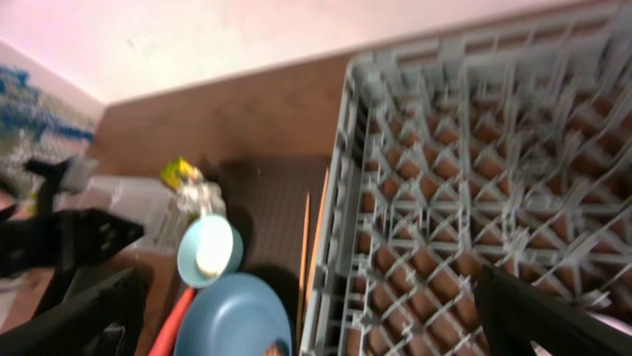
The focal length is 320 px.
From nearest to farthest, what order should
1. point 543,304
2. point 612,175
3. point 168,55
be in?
point 543,304 < point 612,175 < point 168,55

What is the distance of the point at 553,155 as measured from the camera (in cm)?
39.8

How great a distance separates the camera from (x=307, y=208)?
532mm

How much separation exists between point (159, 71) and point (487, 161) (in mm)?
787

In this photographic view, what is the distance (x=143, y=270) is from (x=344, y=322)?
448mm

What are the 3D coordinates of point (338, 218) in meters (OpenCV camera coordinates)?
(0.034, 0.056, 0.433)

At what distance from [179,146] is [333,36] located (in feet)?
1.449

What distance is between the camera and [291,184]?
0.570 m

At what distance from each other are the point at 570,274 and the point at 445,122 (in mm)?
242

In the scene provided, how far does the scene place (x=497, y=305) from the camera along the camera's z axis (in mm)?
80

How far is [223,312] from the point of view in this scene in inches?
20.33

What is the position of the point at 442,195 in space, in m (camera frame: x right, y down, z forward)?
(0.178, 0.026, 0.438)

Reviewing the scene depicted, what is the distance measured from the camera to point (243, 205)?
601 millimetres

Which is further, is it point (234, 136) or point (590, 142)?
point (234, 136)

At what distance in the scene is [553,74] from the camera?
0.420 metres

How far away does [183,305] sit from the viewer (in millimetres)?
556

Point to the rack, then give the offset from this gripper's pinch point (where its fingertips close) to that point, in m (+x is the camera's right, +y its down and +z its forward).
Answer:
[494, 198], offset (0.232, -0.007, 0.312)
